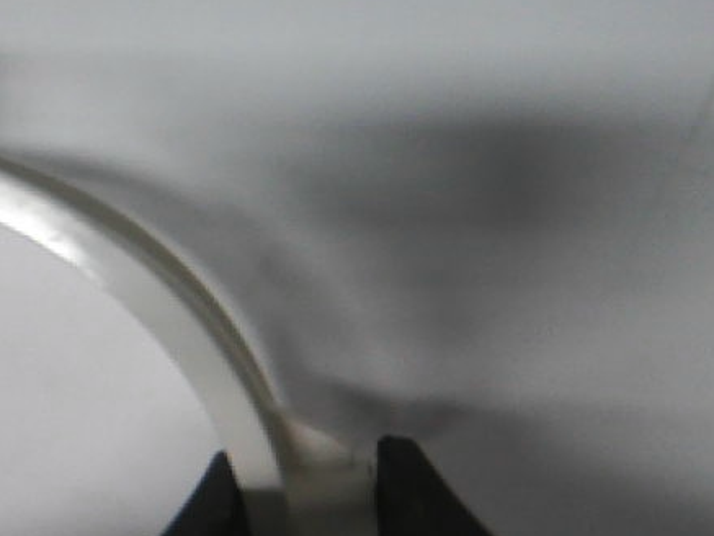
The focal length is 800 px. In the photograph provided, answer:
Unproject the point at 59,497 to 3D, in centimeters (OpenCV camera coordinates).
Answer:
(-5.2, 4.0, 13.7)

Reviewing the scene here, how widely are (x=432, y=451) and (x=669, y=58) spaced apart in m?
0.08

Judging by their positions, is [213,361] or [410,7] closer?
[213,361]

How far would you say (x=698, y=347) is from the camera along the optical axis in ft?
0.47

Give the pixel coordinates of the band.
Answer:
(102, 236)

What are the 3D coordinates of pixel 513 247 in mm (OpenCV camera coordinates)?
(27, -3, 140)

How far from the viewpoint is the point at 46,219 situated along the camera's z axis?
10.1 centimetres

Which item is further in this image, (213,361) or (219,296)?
(219,296)

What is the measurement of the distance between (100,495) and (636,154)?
109mm

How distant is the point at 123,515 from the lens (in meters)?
0.14

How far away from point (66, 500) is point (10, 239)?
1.83 inches

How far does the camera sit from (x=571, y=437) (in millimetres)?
142

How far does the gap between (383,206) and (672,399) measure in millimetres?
60

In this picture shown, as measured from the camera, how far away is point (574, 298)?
0.461ft

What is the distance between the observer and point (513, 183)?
0.14 m

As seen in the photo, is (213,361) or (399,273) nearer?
(213,361)

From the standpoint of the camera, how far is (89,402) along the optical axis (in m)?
0.14

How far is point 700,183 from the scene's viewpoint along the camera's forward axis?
141mm
